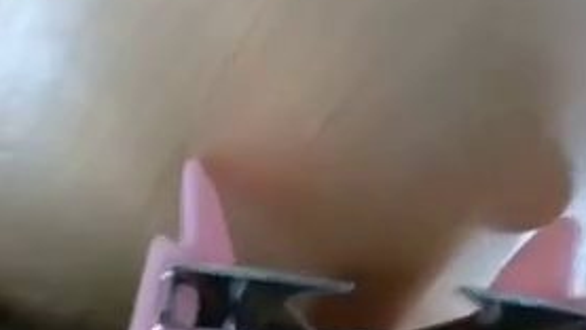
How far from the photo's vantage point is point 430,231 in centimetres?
7.3

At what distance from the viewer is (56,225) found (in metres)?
0.081

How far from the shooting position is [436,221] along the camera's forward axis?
0.235 feet

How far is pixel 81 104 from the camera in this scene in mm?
65

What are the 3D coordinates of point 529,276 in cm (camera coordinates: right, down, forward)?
(2.5, 1.2, 7.0)

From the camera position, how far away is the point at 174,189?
7.3 centimetres

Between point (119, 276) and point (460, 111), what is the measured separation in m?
0.050

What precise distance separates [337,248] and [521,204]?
21mm

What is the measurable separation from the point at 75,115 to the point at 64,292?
1.44 inches

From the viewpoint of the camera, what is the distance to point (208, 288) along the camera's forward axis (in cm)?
6.9

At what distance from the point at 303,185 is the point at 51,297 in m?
0.046

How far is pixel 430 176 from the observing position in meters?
0.067

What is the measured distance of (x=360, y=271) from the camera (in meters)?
0.081

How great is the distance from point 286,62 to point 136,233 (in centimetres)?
3.3

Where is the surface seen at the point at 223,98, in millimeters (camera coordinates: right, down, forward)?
(-6, -6, 62)

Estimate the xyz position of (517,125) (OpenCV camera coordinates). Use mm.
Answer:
(20, -3, 60)

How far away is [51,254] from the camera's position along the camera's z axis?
87 mm
